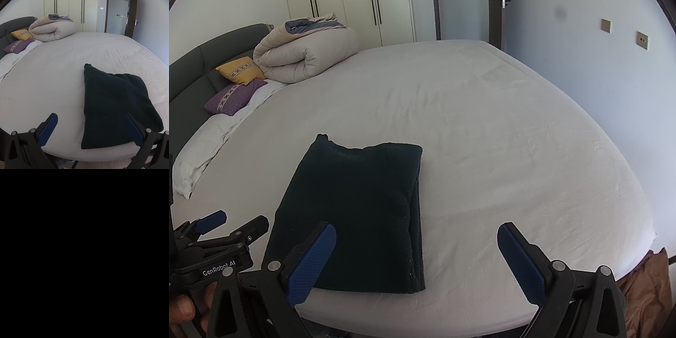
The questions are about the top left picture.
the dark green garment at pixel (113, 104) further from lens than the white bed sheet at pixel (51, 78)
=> No.
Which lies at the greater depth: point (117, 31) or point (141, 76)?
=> Point (117, 31).
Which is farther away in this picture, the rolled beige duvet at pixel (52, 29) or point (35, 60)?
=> The rolled beige duvet at pixel (52, 29).
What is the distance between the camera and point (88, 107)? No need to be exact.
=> Approximately 0.19 metres.
